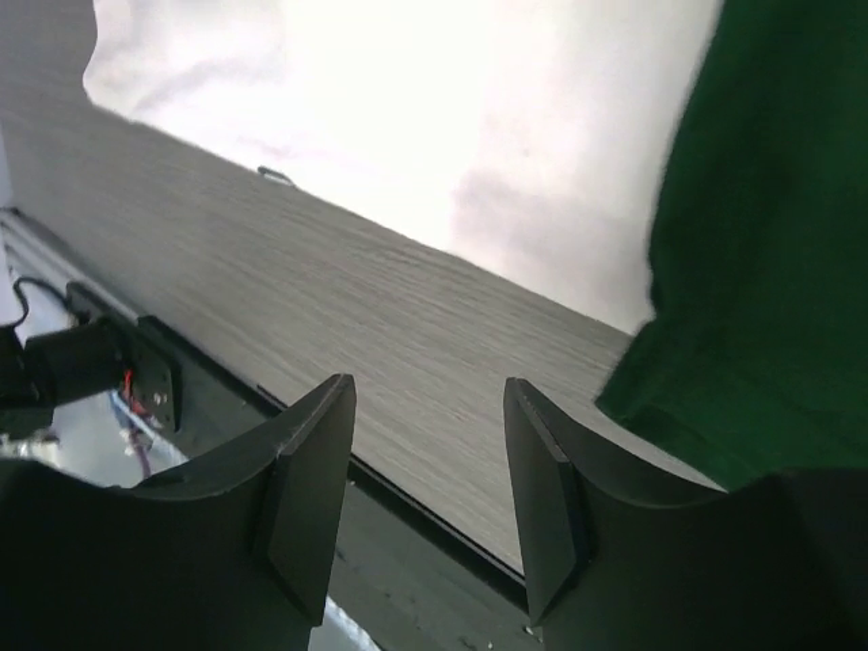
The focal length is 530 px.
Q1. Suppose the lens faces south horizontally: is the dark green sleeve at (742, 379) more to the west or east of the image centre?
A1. west

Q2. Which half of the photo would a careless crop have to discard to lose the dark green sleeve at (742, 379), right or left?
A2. right

